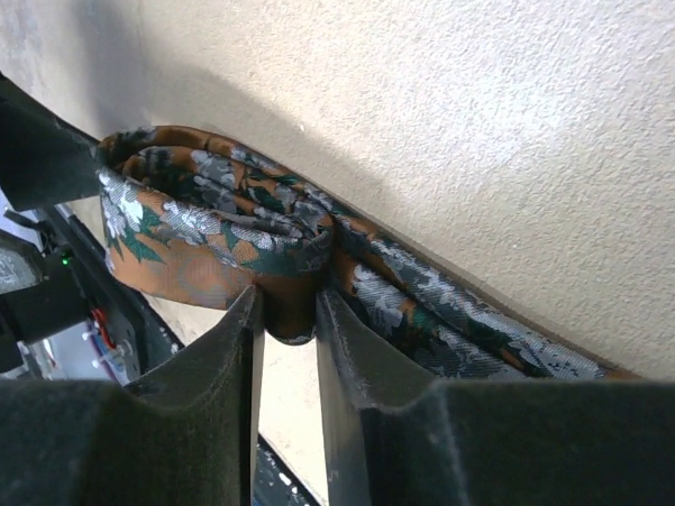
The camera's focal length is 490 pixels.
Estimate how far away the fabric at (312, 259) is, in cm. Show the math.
Physical size ≈ 14.0 cm
Opposite edges: (101, 185), (592, 358)
Apparent size = √((592 − 101)² + (358 − 185)²) = 521 px
Depth = focal length × physical size / apparent size = 490 × 14.0 / 521 = 13.2 cm
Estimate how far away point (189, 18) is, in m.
0.169
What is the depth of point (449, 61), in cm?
10.2
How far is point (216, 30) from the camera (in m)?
0.160
